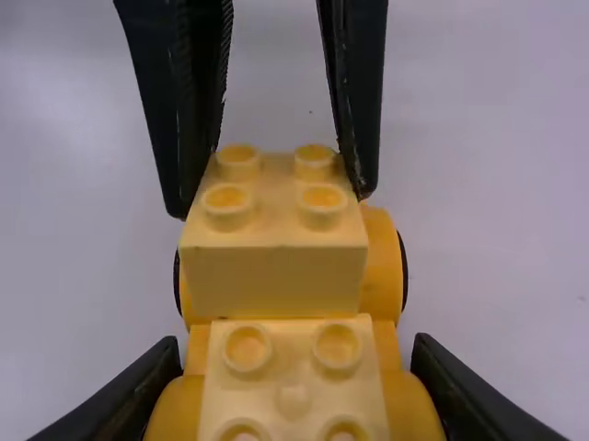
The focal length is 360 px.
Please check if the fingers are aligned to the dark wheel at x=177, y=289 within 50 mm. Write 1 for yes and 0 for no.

1

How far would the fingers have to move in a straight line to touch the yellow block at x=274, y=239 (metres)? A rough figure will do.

0.04 m.

